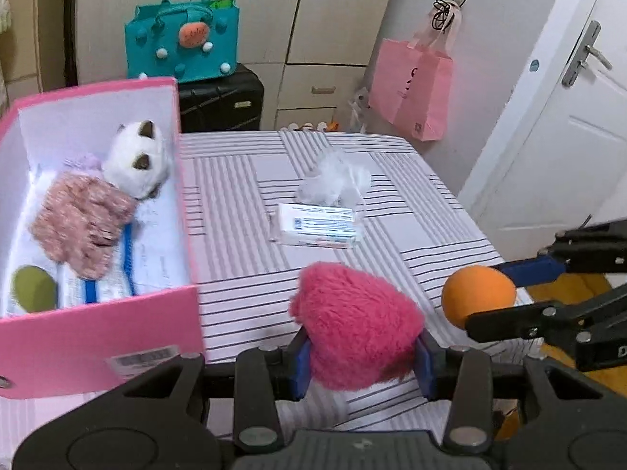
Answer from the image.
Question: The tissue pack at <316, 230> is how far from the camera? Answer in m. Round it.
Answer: 0.35 metres

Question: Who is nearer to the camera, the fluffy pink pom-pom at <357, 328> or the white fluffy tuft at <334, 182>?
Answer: The fluffy pink pom-pom

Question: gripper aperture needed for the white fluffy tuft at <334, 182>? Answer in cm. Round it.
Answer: 7 centimetres

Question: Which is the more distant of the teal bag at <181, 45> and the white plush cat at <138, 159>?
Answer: The teal bag

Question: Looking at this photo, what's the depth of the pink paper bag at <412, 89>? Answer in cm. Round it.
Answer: 100 centimetres

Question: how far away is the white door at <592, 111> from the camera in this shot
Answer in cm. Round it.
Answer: 93 centimetres

